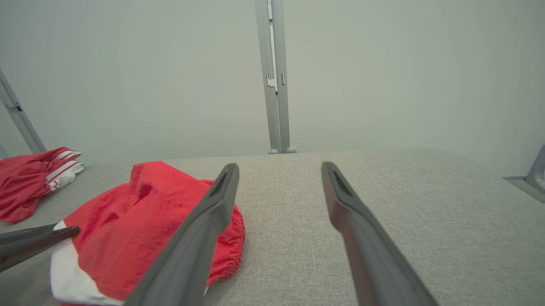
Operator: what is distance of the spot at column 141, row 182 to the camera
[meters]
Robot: 0.213 meters
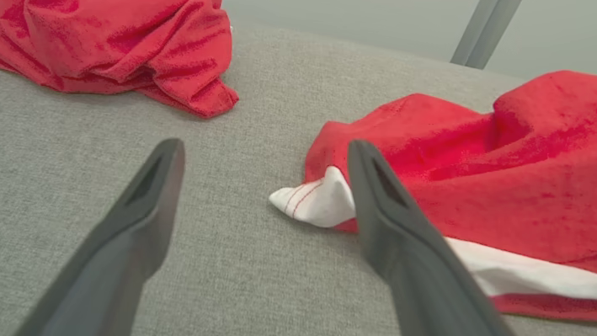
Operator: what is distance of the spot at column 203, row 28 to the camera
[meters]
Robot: 0.274 meters
